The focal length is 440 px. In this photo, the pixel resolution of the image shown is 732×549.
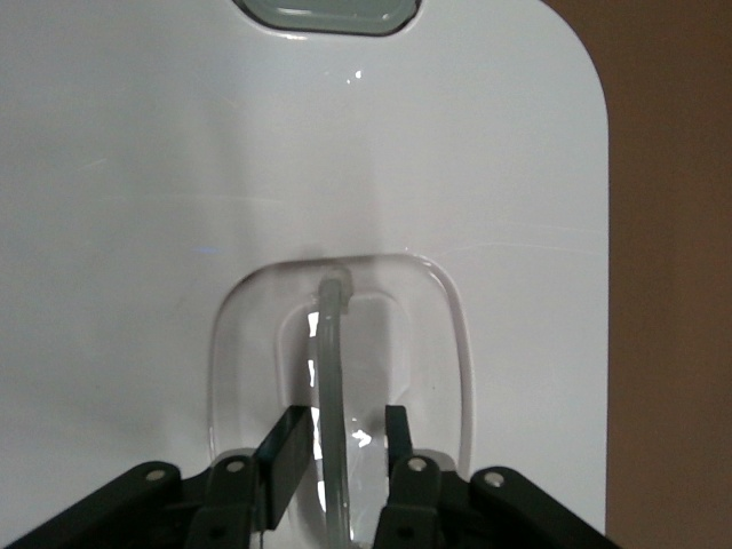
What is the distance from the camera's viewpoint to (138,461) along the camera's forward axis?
0.487ft

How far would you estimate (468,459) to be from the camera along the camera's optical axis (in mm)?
177

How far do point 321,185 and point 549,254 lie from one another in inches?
3.70

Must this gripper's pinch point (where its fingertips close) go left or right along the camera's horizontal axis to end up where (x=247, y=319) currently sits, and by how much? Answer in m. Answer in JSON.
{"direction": "left", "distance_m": 0.032}

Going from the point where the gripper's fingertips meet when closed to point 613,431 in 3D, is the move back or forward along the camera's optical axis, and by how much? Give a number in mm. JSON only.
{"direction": "forward", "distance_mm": 221}

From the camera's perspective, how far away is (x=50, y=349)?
0.138 meters

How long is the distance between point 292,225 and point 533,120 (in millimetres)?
99

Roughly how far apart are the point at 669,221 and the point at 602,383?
266mm

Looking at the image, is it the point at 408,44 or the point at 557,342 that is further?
the point at 557,342

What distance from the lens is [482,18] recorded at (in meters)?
0.156

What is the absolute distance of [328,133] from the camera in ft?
0.491

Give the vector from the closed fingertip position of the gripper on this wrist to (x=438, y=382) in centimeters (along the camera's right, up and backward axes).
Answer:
(3.7, 2.2, -0.9)

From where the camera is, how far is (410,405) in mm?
172

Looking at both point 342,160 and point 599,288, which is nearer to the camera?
point 342,160

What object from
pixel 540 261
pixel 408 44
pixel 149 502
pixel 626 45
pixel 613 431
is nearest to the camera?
pixel 149 502

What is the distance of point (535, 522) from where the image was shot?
9.3 centimetres

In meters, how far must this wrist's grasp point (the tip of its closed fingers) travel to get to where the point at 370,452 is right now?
0.013

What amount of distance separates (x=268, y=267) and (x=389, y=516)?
92 millimetres

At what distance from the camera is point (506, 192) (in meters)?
0.168

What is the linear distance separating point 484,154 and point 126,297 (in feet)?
0.437

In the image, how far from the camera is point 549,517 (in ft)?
0.312

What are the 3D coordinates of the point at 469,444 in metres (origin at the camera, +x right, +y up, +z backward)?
(0.040, -0.066, -0.178)

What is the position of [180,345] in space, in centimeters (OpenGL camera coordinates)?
(-6.3, -2.2, -14.7)

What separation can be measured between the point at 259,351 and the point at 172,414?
35mm

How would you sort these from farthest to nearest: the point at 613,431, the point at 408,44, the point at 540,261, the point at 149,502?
the point at 613,431, the point at 540,261, the point at 408,44, the point at 149,502

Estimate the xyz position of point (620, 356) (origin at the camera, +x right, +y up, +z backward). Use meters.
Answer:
(0.217, -0.066, -0.380)

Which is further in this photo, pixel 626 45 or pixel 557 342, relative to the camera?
pixel 626 45
